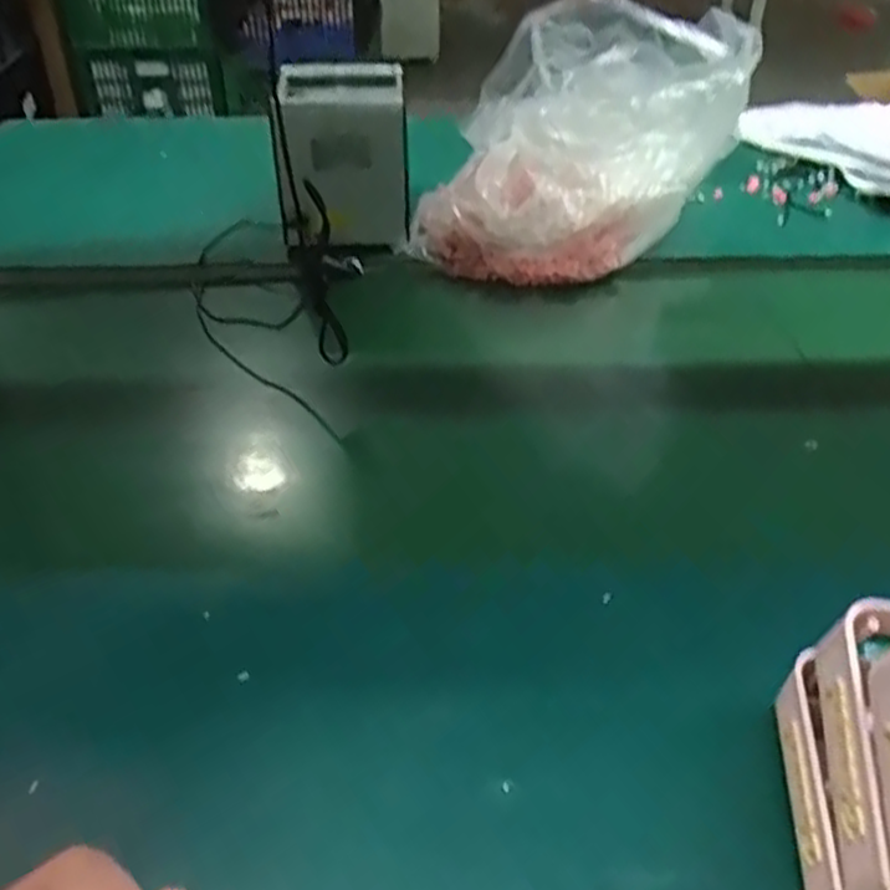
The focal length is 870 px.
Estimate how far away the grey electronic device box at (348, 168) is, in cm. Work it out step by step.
Endpoints: (339, 62), (339, 247)
Real span ≈ 17.1 cm
Span in the image = 247 − 62 = 185 px
Depth = focal length × real span ÷ span in the image = 870 × 17.1 ÷ 185 = 80.4 cm
